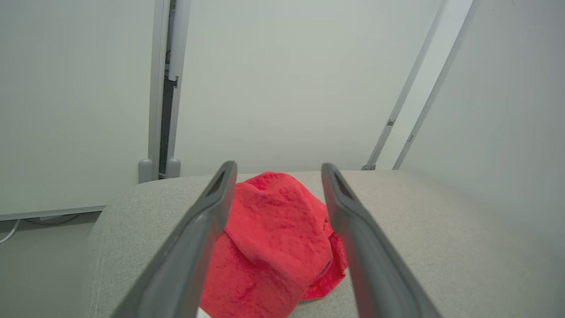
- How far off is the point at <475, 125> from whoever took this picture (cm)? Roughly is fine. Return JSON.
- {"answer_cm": 87}
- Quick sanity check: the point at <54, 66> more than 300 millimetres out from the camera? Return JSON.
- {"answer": true}
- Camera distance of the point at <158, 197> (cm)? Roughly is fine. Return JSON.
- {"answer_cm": 38}
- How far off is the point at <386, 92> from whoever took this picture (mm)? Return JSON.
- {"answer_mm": 1060}
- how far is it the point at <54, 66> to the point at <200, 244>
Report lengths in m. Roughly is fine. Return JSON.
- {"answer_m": 0.65}
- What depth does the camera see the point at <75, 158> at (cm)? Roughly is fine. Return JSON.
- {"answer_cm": 55}
